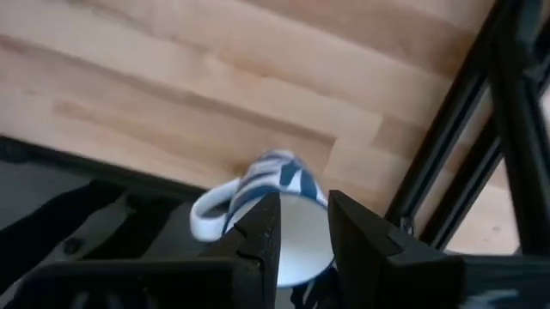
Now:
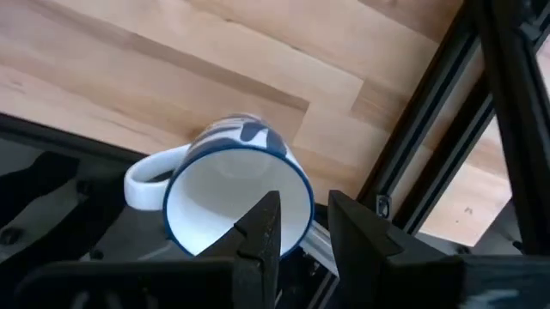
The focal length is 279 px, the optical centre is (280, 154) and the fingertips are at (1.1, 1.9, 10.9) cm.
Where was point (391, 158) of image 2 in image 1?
[414, 182]
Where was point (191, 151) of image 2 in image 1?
[241, 193]
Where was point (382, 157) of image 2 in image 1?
[405, 181]
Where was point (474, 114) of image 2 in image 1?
[492, 141]
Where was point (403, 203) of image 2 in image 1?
[427, 225]
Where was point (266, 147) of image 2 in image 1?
[300, 191]
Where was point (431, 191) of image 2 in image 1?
[455, 211]
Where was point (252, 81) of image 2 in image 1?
[286, 123]
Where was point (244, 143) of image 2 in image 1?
[283, 189]
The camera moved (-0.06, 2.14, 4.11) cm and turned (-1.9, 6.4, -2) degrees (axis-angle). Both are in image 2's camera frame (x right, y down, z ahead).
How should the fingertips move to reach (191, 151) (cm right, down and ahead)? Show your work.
Same point in image 1: (241, 193)
Lens distortion: small
Without the rotation = (241, 193) rotated by (1.9, -6.4, 2) degrees = (208, 182)
Disparity in y = 182 - 151 = 31 px
Pixels from centre = 182 - 154 = 28 px
Depth = (focal length * move down - pixels from centre * move ahead) / disparity = (279 * 2.14 - 28 * 4.11) / 31 = (597.06 - 115.08) / 31 = 481.98 / 31 = 15.5 cm
Right of the camera = (x - centre x) * depth / focal length = (191 - 280) * 15.5 / 279 = -4.9 cm
Down from the camera = (y - centre y) * depth / focal length = (151 - 154) * 15.5 / 279 = -0.2 cm
From the fingertips = (right, down, depth) - fingertips = (-4.9, -0.2, 15.5) - (1.1, 1.9, 10.9) = (-6.0, -2.1, 4.6) cm
Would closing now pinch that exact spot? no
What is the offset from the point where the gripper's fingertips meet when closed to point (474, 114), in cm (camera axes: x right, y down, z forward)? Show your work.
Same point in image 1: (492, 141)
Lens distortion: small
Without the rotation = (492, 141) rotated by (1.9, -6.4, 2) degrees = (447, 139)
Disparity in x = 447 - 474 = -27 px
Pixels from centre = 447 - 280 = 167 px
Depth = (focal length * move right - pixels from centre * move ahead) / disparity = (279 * (-0.06) - 167 * 4.11) / (-27) = (-16.74 - 686.37) / (-27) = -703.11 / (-27) = 26.0 cm
Right of the camera ~ 18.3 cm
Down from the camera ~ -3.8 cm
From the fingertips = (right, down, depth) - fingertips = (18.3, -3.8, 26.0) - (1.1, 1.9, 10.9) = (17.2, -5.7, 15.1) cm
Would closing now pinch that exact spot? no
